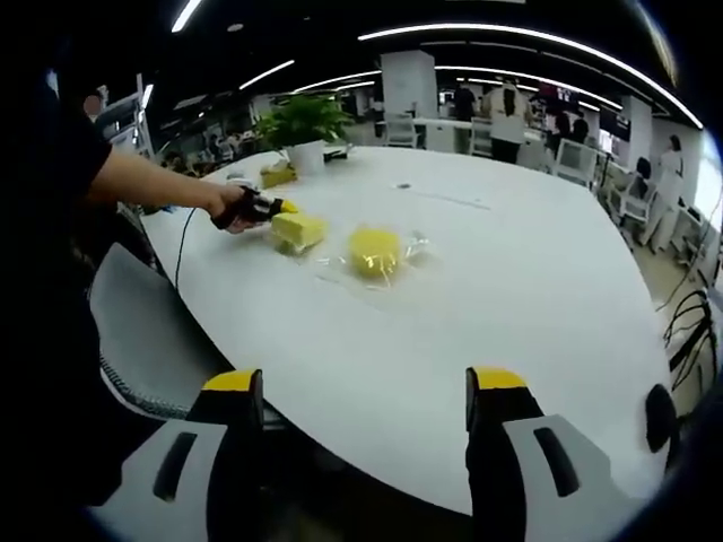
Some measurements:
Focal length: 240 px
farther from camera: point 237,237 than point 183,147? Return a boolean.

False

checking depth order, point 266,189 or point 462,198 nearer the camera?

Point 462,198.

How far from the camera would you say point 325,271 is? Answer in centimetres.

37.5 cm.

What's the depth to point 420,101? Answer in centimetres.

413.4 cm.

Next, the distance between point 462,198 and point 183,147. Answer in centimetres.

604.8 cm.

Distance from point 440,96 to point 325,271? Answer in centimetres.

593.8 cm.

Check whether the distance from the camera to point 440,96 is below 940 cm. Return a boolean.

True

